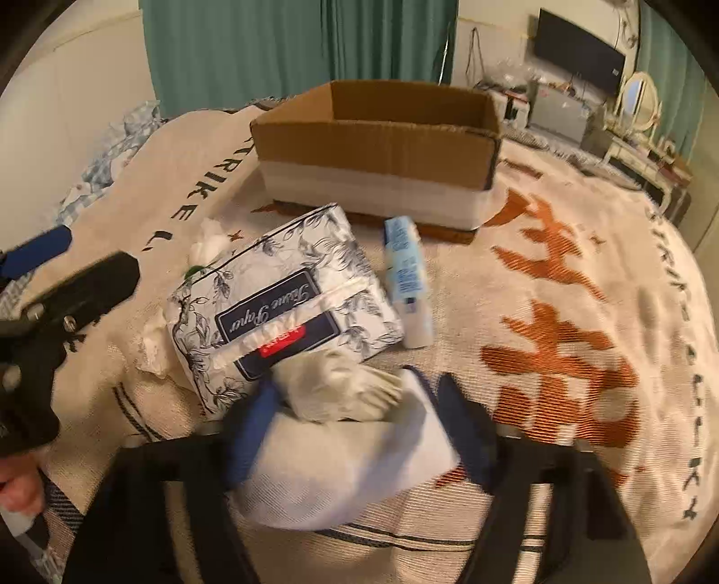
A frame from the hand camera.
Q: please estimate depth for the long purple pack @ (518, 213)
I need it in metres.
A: This photo doesn't show any long purple pack.
Q: Work out how far the point at (188, 372) is from the camera's viewpoint. I need it in metres.
A: approximately 0.122 meters
Q: Camera distance of the floral tissue pack, in metres?
A: approximately 0.124 meters
Q: how far away is the folded white cloth from the camera in this shot
I need it in metres.
A: approximately 0.093 meters
Q: Let me know the depth of the point at (555, 374). I need it in metres.
A: approximately 0.143 meters
Q: distance from camera to the open cardboard box @ (378, 157), in metres?
A: approximately 0.190 meters
